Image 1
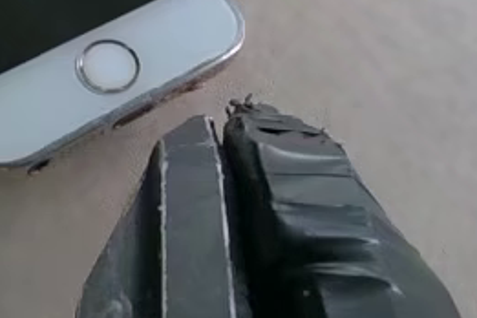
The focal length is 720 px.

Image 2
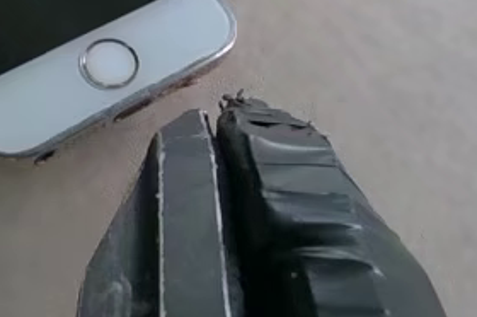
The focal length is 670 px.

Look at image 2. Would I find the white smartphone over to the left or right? left
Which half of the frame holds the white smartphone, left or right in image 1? left
